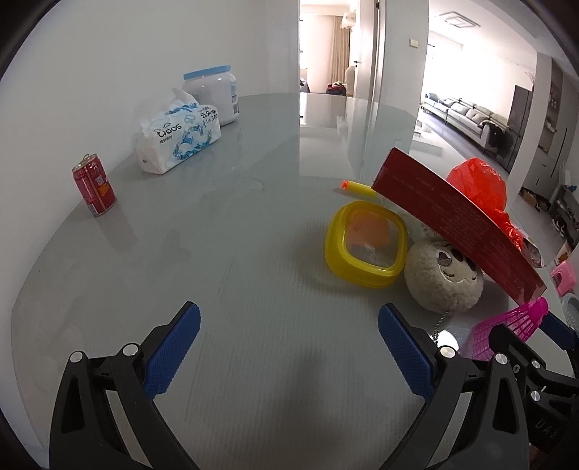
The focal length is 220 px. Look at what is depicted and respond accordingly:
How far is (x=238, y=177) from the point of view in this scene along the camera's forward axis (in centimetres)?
29.9

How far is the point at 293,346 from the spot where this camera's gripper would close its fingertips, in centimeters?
4.0

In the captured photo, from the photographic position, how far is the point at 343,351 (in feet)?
0.456

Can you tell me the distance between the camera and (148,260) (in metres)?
0.195

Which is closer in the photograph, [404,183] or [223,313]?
[404,183]

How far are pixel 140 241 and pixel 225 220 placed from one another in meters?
0.106

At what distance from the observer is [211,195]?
270 mm

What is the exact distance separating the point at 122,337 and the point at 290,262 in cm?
16.7

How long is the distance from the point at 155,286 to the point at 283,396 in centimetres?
14.5

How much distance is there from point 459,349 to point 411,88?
92.87 inches

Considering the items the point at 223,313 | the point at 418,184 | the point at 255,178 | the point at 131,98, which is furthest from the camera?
the point at 131,98

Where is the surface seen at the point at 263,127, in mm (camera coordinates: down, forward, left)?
(-266, 465, 61)

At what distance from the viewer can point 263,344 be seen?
0.471ft

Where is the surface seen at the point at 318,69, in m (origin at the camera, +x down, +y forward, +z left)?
(-4.368, 4.355, -0.713)

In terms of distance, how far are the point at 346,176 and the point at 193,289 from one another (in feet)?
0.801

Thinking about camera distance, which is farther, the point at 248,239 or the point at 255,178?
the point at 255,178

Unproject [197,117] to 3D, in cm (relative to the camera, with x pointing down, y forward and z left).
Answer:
(-22.5, 33.1, 16.9)

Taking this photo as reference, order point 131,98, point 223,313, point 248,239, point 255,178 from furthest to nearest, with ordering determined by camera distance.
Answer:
point 131,98, point 255,178, point 248,239, point 223,313

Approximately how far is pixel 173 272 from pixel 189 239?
0.043 meters

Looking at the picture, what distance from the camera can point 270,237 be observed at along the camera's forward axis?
0.709ft

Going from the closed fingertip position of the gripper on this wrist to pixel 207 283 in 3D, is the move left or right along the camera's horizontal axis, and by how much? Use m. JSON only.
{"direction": "left", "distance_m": 0.070}

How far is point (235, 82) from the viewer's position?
440 millimetres

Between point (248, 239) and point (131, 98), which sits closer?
point (248, 239)

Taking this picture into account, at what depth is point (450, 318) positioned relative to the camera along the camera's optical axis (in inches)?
5.82

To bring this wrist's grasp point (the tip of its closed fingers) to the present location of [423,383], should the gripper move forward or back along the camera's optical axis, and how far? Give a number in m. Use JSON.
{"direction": "back", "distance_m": 0.073}

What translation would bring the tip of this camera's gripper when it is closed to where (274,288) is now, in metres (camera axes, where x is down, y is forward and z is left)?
(0.003, 0.046, 0.013)

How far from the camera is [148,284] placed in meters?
0.175
